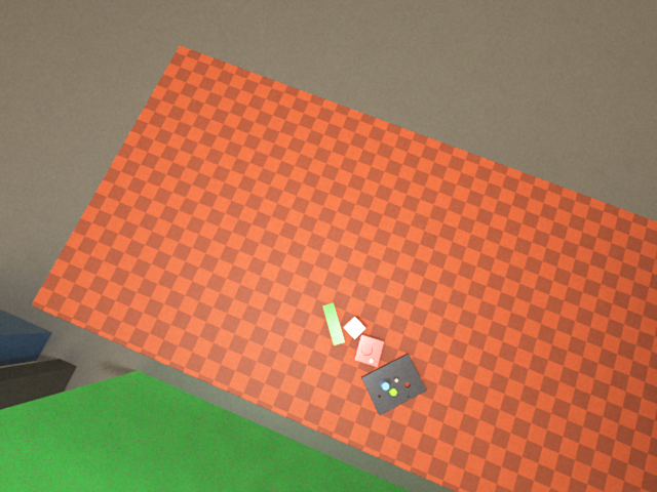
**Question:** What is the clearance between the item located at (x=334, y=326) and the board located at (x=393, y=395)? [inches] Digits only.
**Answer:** 4

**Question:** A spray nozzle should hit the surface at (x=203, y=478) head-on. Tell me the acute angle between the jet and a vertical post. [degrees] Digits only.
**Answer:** 90

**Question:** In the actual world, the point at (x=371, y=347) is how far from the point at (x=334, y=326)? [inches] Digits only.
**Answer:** 4

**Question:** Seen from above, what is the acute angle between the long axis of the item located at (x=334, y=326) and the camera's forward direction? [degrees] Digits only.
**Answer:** 19

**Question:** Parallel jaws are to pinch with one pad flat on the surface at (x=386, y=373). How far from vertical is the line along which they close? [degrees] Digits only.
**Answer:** 1

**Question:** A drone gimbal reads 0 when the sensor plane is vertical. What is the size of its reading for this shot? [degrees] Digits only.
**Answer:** 79

